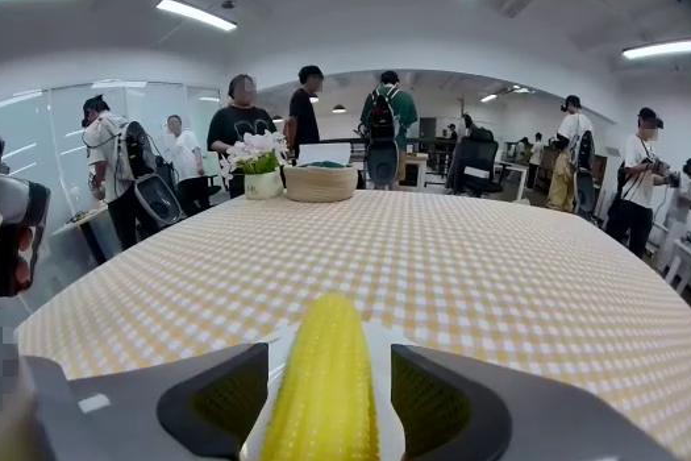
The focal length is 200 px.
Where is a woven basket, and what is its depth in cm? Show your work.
Location: (307, 183)
Edges: (286, 184), (356, 184)
Apparent span = 356 - 286 = 70 px
Real span ≈ 18.3 cm
Depth = focal length × real span / apparent span = 200 × 18.3 / 70 = 52.3 cm
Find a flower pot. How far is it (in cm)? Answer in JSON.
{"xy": [259, 186], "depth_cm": 56.0}
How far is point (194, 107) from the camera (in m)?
2.649
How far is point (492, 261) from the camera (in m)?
0.228
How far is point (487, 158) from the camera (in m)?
2.018
